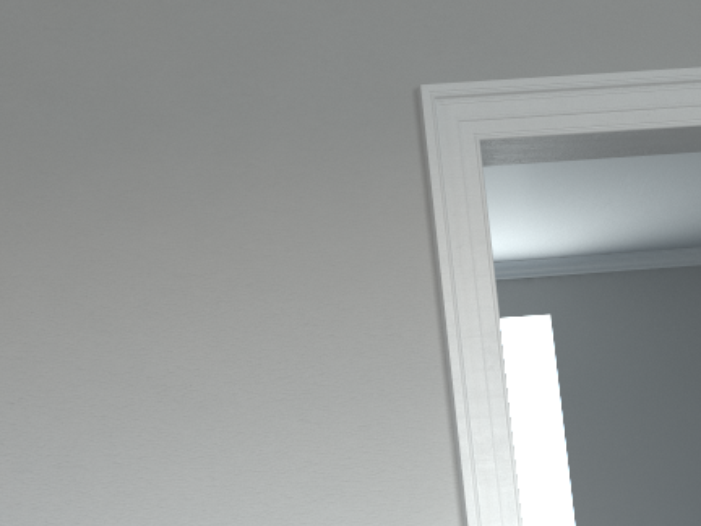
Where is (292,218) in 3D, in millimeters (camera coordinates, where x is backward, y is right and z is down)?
(-3318, -133, -101)

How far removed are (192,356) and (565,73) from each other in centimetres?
111

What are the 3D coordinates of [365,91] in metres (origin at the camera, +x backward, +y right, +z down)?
(-3.41, 0.03, -0.40)

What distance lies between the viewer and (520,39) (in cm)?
349

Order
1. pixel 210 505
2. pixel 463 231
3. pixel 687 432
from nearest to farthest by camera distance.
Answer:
pixel 210 505, pixel 463 231, pixel 687 432

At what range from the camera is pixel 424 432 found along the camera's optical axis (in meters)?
3.25

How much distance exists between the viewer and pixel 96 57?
10.9 feet

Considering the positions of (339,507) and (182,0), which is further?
(182,0)

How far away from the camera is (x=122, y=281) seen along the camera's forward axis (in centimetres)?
323

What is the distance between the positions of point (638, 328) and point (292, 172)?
5.30 metres

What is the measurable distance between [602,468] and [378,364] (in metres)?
5.10

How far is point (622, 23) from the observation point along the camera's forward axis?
11.6 feet

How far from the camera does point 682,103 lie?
3.50 m

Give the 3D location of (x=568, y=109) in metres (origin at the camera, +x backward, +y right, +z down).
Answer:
(-3.45, 0.50, -0.35)

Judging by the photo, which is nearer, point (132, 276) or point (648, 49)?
point (132, 276)

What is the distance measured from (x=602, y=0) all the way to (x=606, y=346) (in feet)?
16.1

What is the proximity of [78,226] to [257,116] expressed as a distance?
0.49 meters

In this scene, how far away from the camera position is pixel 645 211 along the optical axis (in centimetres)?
737

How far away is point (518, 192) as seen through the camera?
6.70 meters

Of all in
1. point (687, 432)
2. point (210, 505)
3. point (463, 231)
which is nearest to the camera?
point (210, 505)

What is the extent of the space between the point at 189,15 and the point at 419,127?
23.5 inches

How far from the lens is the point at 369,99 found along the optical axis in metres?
3.41

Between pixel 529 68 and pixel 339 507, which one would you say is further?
pixel 529 68
